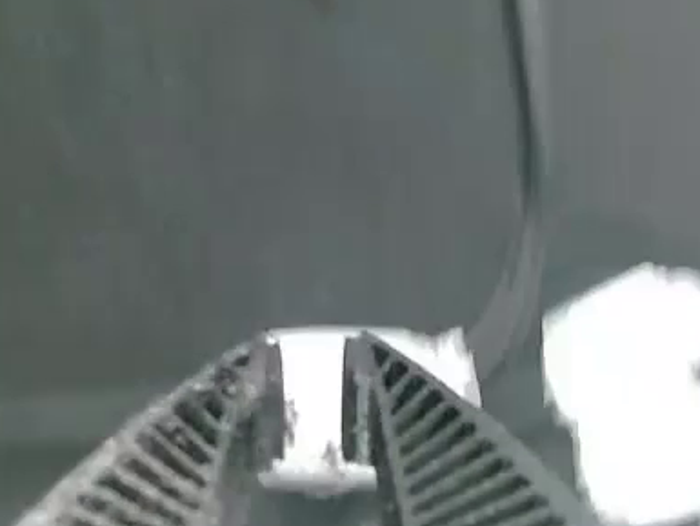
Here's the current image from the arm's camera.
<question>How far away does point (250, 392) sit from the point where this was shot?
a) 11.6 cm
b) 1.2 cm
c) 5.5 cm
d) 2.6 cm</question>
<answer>a</answer>
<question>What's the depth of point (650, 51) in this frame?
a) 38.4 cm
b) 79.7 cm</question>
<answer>a</answer>
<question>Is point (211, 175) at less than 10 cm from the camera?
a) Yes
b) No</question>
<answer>b</answer>
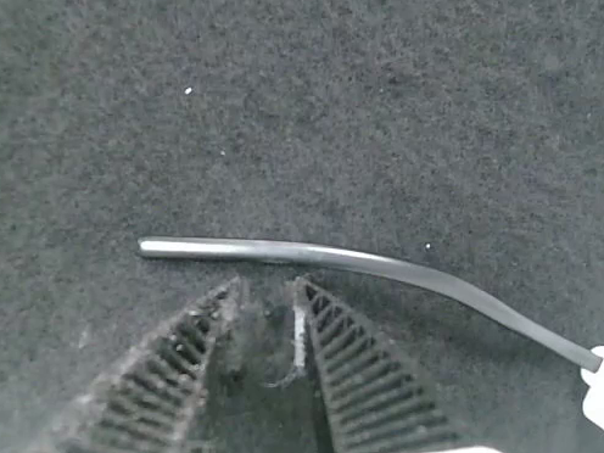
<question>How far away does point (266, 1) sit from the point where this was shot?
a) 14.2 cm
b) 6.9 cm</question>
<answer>a</answer>
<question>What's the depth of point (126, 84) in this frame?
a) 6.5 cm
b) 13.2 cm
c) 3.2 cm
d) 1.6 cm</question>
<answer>b</answer>
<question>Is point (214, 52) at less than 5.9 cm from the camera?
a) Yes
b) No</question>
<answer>b</answer>
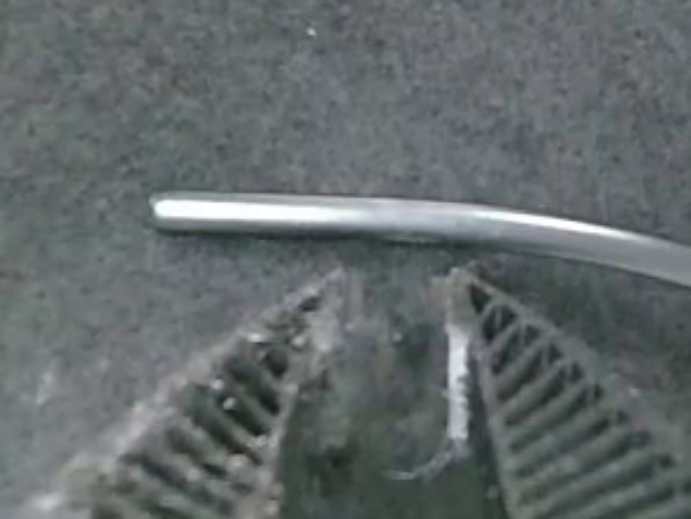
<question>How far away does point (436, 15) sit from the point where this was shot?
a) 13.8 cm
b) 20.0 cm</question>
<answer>a</answer>
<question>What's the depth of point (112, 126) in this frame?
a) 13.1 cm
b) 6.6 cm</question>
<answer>a</answer>
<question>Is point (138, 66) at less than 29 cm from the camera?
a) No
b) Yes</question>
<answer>b</answer>
